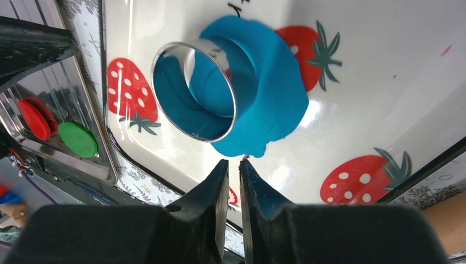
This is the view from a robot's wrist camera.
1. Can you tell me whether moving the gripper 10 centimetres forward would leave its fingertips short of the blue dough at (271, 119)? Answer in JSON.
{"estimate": false}
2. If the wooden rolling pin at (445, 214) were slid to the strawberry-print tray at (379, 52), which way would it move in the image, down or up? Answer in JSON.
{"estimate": "up"}
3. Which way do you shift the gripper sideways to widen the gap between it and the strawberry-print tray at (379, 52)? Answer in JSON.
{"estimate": "left"}
